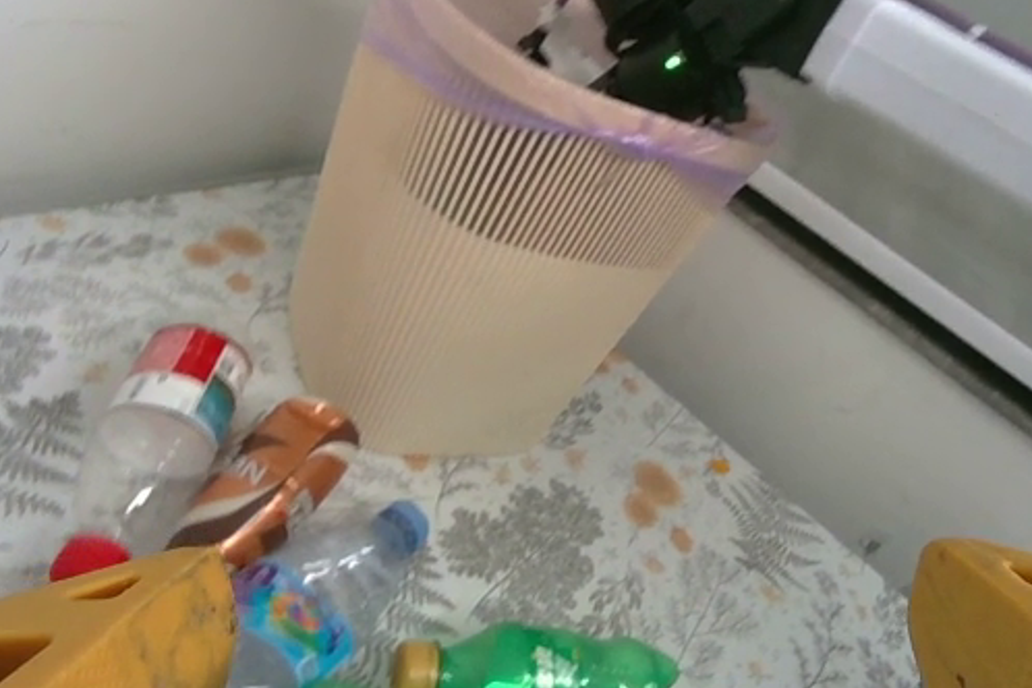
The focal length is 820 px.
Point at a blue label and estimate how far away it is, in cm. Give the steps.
Position in the image: (280, 608)
Opposite edges: (242, 573), (339, 666)
Span in the image = √((339 − 242)² + (666 − 573)²) = 134 px
Actual span ≈ 6.7 cm
Depth = focal length × actual span ÷ span in the image = 820 × 6.7 ÷ 134 = 41.0 cm
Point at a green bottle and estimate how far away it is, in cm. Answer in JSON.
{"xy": [537, 684], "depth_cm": 41.6}
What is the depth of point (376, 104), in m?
0.47
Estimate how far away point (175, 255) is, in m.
0.63
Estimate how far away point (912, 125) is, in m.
0.40
